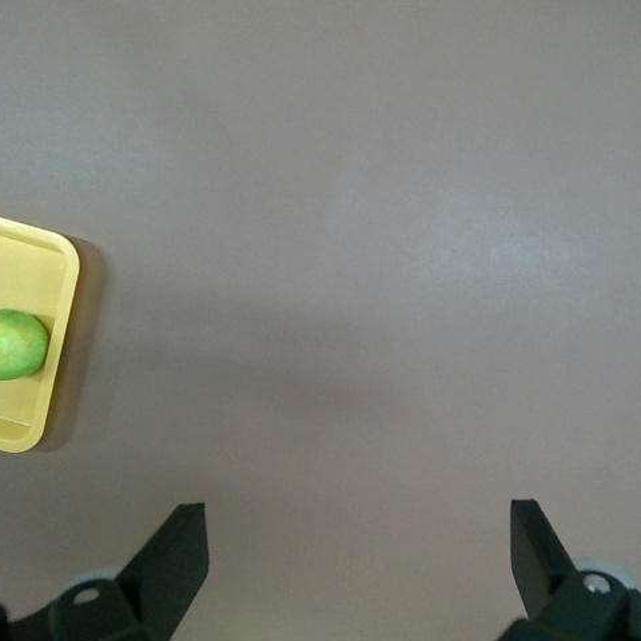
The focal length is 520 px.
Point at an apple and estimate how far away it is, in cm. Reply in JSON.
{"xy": [6, 345], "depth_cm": 54.4}
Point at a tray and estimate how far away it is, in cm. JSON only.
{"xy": [54, 287], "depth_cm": 60.4}
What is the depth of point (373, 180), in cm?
59.3
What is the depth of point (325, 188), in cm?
59.4
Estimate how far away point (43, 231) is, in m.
0.573
